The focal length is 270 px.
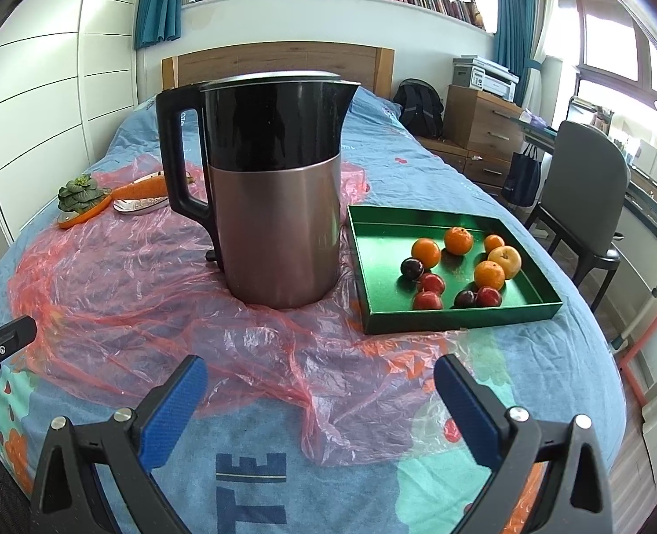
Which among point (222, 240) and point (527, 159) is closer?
point (222, 240)

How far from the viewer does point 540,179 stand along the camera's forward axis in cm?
129.9

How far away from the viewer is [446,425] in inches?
7.33

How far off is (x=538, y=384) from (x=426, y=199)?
415 millimetres

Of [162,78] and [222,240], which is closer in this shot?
[222,240]

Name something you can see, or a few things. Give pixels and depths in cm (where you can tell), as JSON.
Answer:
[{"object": "chair", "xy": [593, 193]}, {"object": "green tray", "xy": [373, 255], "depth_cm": 36.8}, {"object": "yellow apple", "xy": [506, 260], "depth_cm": 32.4}]

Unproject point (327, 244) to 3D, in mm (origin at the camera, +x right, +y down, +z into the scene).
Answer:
(-1, -23, 279)

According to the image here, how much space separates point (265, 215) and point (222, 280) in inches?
5.17

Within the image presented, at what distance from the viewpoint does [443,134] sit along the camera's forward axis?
168.6 centimetres

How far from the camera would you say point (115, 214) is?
427mm

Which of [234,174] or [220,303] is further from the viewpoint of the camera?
[220,303]

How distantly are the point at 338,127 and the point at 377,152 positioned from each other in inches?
25.19

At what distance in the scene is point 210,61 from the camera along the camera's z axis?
49.89 inches

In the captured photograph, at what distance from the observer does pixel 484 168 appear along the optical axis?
1.513 metres

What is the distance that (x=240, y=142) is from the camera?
189mm

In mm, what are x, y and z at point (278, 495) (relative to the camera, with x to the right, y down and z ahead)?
(-36, 168, 145)

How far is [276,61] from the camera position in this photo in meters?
1.332

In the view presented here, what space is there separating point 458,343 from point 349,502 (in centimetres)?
18.2
